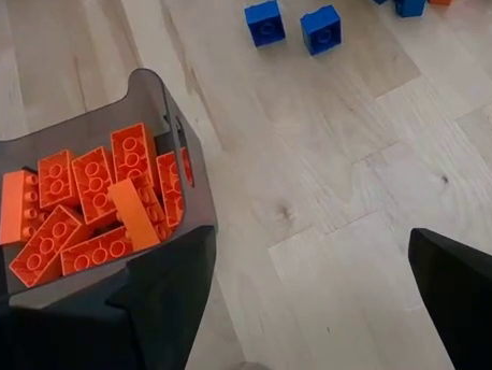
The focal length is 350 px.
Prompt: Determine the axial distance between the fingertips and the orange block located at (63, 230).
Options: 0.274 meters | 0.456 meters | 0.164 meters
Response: 0.164 meters

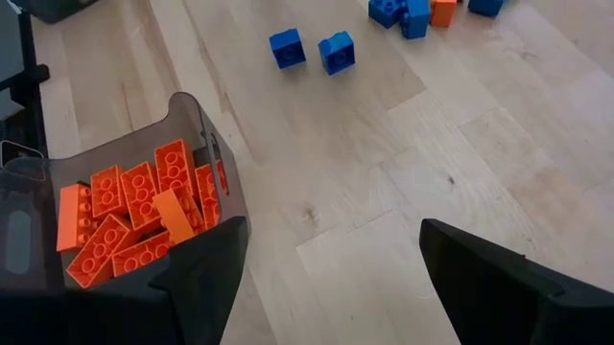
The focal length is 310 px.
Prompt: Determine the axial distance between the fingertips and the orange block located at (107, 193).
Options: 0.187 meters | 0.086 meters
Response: 0.187 meters

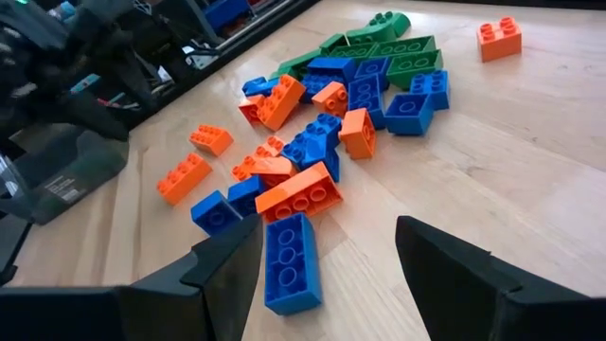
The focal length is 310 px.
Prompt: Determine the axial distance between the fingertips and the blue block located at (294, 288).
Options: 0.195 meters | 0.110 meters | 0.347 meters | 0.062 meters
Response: 0.062 meters

